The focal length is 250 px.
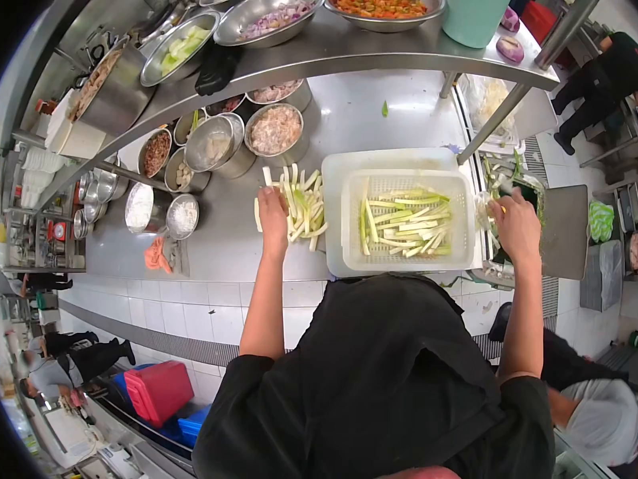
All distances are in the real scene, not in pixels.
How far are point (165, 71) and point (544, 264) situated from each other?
1.253 meters

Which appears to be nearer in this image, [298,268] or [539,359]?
[539,359]

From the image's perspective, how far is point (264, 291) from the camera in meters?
0.462

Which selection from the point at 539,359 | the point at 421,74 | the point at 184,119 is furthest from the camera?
the point at 184,119

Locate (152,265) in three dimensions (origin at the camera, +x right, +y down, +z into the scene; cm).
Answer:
(-66.3, 10.2, 80.3)

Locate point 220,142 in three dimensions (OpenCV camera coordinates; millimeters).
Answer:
(-308, -296, 667)

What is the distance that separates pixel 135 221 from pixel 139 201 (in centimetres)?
9.2

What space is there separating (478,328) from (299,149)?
5.373 ft

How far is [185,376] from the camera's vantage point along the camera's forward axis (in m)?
1.838

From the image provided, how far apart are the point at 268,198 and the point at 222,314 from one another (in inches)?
65.53

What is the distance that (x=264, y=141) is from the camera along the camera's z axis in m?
0.649

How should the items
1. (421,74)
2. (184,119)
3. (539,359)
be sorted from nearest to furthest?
(539,359) < (421,74) < (184,119)

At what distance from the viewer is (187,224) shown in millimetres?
807

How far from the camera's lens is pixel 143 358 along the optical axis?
1991 millimetres

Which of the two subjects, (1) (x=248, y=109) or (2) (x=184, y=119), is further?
(2) (x=184, y=119)

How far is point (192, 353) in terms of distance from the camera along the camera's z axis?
6.234 feet

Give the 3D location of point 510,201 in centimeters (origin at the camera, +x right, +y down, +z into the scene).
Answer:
(33.9, -6.9, 33.4)

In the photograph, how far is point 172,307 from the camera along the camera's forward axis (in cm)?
196.1

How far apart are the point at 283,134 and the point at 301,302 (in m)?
1.193

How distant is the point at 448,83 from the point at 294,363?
32.49 inches

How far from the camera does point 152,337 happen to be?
6.777ft

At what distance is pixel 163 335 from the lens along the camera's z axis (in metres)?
1.982

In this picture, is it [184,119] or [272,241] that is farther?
[184,119]
